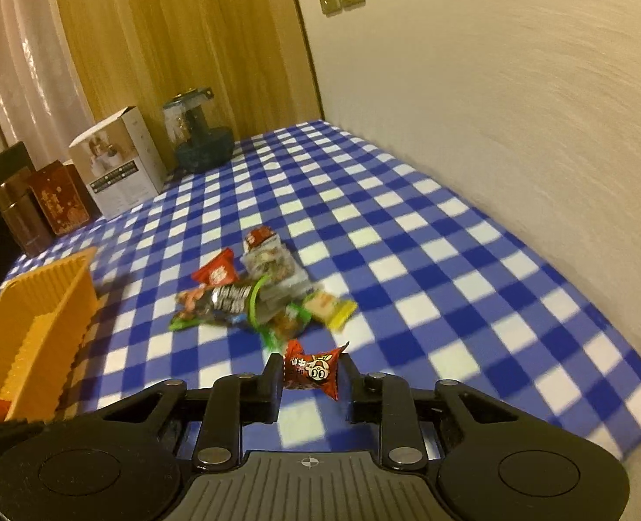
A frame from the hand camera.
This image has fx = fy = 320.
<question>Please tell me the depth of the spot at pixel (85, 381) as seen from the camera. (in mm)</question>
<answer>Roughly 246 millimetres.</answer>
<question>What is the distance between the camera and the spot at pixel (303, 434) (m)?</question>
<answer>Roughly 0.184 metres.</answer>
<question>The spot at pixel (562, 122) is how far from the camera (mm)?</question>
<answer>Roughly 185 millimetres.</answer>
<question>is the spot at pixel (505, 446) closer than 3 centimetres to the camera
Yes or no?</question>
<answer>No.</answer>
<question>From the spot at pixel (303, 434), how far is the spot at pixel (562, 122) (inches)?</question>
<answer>Roughly 11.6 inches.</answer>
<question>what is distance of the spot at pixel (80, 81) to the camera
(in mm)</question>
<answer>Roughly 491 millimetres.</answer>
